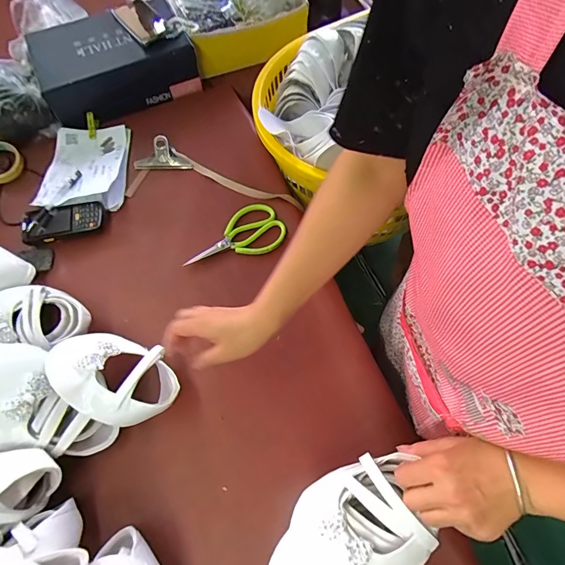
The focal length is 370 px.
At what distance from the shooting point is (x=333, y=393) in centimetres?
58.3

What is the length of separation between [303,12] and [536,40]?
33.69 inches

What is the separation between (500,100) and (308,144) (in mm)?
492

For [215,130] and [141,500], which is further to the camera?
[215,130]

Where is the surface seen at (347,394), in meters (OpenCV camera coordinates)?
(0.102, 0.177, 0.585)

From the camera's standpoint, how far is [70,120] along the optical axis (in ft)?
2.698

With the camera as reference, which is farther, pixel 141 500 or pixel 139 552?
pixel 141 500

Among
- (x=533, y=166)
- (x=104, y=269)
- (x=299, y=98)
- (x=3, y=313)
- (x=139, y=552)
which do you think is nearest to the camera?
(x=533, y=166)

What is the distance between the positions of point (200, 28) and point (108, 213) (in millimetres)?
476

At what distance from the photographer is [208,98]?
85.9cm

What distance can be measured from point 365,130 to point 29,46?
3.038 ft

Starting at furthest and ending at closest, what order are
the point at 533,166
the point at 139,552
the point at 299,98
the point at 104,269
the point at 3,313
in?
the point at 299,98
the point at 104,269
the point at 3,313
the point at 139,552
the point at 533,166

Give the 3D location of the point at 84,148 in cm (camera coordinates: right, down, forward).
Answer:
(-41.9, -28.3, 78.1)

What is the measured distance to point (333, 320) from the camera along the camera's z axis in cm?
61.0

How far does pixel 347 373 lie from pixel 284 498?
202 mm

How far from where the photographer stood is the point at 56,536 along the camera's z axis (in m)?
0.436

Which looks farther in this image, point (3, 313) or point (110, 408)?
point (3, 313)

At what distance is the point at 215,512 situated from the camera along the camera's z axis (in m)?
0.511

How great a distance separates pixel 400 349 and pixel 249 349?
11.02 inches

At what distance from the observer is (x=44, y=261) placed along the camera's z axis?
2.223ft

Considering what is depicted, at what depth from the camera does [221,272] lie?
66.4cm

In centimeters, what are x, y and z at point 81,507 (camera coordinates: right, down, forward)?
(-27.4, 30.7, 50.4)

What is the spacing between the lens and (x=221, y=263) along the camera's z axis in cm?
66.7
